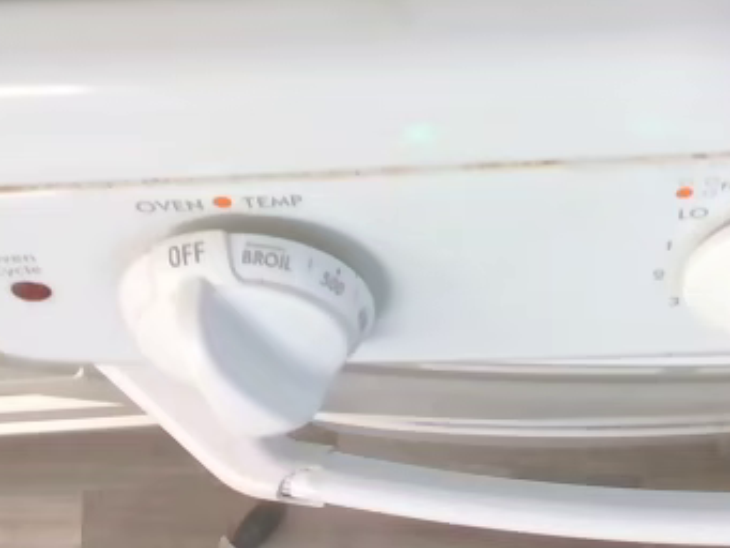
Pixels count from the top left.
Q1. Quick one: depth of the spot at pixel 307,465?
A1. In camera coordinates, the spot at pixel 307,465 has a depth of 40 cm.

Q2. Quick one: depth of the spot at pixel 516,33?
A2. In camera coordinates, the spot at pixel 516,33 has a depth of 26 cm.

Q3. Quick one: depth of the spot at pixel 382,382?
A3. In camera coordinates, the spot at pixel 382,382 has a depth of 37 cm.

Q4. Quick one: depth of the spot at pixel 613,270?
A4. In camera coordinates, the spot at pixel 613,270 has a depth of 31 cm.

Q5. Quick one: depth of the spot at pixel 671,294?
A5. In camera coordinates, the spot at pixel 671,294 has a depth of 32 cm.

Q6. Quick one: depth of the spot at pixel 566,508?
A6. In camera coordinates, the spot at pixel 566,508 has a depth of 39 cm.

